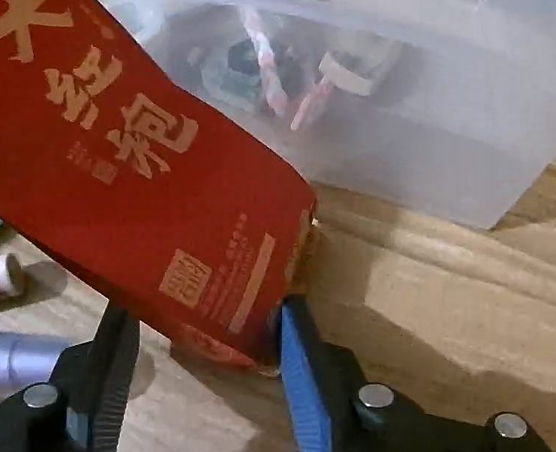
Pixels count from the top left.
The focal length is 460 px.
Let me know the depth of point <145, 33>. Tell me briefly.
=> The camera depth at point <145, 33> is 0.116 metres.
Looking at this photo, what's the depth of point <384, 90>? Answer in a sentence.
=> From where the picture was taken, point <384, 90> is about 0.112 metres away.
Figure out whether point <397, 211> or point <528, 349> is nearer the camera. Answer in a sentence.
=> For point <528, 349> versus point <397, 211>, closer to the camera is point <528, 349>.
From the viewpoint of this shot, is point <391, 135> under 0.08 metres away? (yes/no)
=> no
